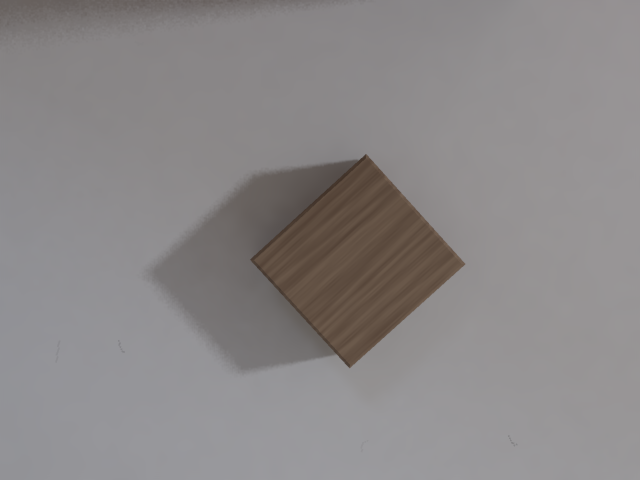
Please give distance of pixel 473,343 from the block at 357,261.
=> 5.3 centimetres.
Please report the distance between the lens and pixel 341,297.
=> 21.0 centimetres.
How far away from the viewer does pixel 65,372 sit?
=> 23.5 centimetres.
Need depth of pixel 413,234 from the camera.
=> 20.9 centimetres.
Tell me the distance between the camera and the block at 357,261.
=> 20.9 centimetres.
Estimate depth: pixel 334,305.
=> 21.0 centimetres.
